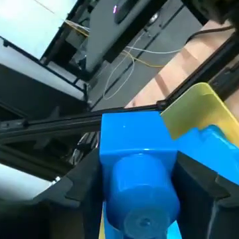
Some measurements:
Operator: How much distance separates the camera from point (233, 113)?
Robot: It's about 28.5 centimetres away.
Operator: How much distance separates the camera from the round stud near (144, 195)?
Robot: It's about 7.1 centimetres away.
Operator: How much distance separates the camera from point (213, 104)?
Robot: It's about 27.7 centimetres away.
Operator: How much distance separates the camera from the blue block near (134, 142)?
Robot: It's about 9.0 centimetres away.
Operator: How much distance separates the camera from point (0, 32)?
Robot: It's about 267.3 centimetres away.
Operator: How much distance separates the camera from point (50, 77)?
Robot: It's about 301.4 centimetres away.
